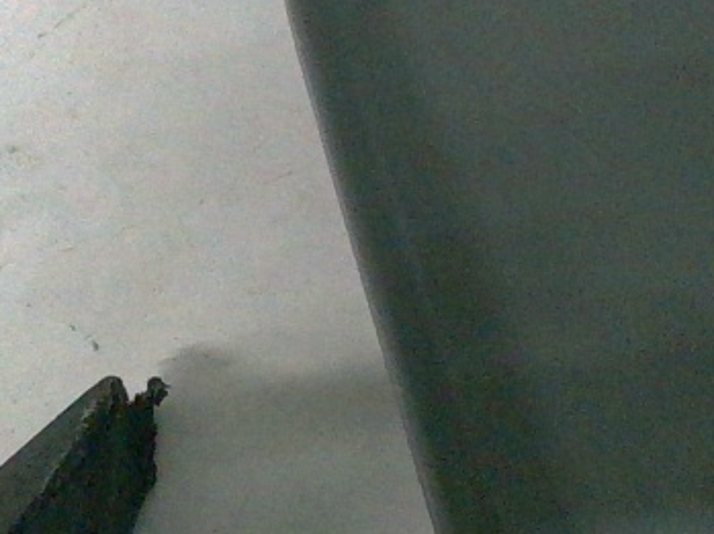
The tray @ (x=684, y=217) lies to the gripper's right.
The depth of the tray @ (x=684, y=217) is 0.121 meters.
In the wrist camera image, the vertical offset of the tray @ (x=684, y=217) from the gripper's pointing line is 0.008 meters up.
